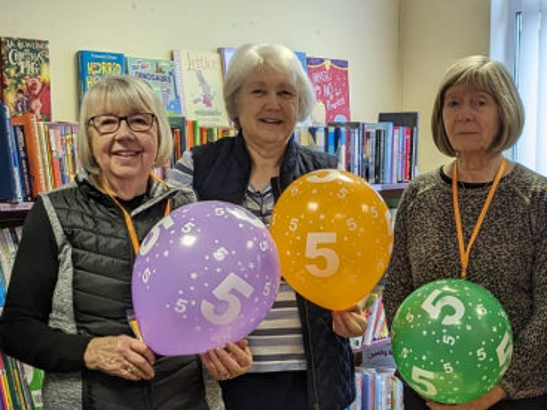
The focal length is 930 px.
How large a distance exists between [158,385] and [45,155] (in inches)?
38.3

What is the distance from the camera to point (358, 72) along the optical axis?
4549 mm

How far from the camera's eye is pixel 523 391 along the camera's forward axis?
2.12 metres

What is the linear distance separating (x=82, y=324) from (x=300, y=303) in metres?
0.57

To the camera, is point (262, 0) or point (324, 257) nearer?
point (324, 257)

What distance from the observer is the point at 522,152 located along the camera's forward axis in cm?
453

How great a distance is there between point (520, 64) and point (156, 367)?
3126 mm

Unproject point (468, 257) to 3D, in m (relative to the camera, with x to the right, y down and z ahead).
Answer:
(0.47, 0.13, 2.21)

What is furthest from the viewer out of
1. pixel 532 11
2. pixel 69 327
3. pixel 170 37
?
pixel 532 11

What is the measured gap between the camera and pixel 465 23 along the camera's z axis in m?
4.67

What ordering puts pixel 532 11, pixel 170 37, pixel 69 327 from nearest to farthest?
pixel 69 327
pixel 170 37
pixel 532 11

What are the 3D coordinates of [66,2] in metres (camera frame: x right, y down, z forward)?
(-0.68, -0.67, 3.19)

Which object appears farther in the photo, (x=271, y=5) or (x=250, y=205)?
(x=271, y=5)

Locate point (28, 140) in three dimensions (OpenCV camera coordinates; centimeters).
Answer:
(-68, -18, 265)

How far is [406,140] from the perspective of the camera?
4052 millimetres

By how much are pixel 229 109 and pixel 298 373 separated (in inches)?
27.7

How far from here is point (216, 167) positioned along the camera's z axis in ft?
7.75

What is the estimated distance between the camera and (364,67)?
4593mm

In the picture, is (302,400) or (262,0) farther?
(262,0)

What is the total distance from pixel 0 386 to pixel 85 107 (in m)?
0.96

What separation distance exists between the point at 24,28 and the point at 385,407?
6.80ft

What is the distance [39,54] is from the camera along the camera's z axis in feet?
10.1

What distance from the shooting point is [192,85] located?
353 cm
